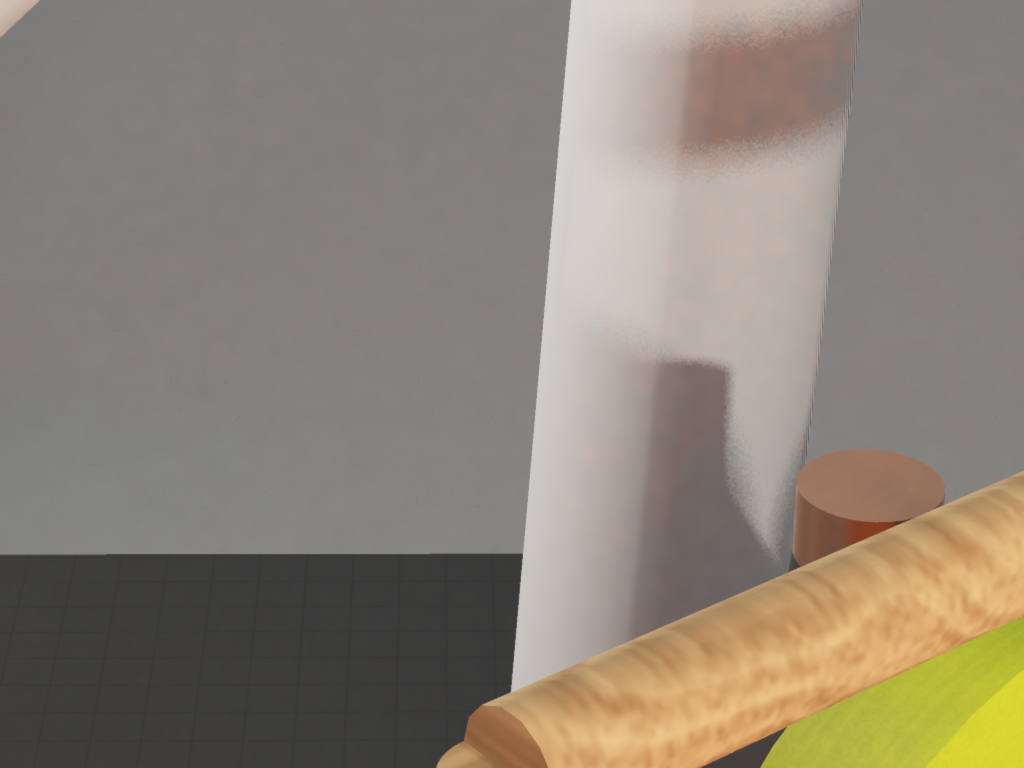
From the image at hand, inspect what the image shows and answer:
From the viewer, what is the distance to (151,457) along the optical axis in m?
2.872

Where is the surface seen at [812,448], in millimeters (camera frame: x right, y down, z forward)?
(278, 60, 2900)

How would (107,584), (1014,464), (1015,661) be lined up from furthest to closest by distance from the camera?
(1014,464)
(107,584)
(1015,661)

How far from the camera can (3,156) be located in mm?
3473

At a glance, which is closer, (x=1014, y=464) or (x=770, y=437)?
(x=770, y=437)

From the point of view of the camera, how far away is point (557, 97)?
3640mm

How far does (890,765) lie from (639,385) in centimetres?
29.9

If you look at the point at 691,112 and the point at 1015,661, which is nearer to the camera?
the point at 1015,661

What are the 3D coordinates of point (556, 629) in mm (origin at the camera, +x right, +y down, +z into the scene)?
(11, 62, 790)

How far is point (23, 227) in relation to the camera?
331.0cm

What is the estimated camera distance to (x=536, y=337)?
10.155 ft

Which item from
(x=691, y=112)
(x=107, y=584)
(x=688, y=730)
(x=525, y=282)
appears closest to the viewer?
(x=688, y=730)

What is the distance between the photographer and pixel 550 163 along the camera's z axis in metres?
3.472

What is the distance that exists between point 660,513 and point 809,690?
13.66 inches

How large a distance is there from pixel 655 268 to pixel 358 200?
2651 millimetres

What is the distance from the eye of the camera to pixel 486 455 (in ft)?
9.456

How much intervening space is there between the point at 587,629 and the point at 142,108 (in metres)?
2.875

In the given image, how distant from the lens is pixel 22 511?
9.131 feet

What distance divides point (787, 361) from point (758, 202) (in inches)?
1.78

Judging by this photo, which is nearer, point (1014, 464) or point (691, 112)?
point (691, 112)

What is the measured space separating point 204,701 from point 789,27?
1.573 ft

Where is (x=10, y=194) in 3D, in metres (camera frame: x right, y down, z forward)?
(-0.540, -0.204, 3.384)

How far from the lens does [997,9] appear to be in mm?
3907
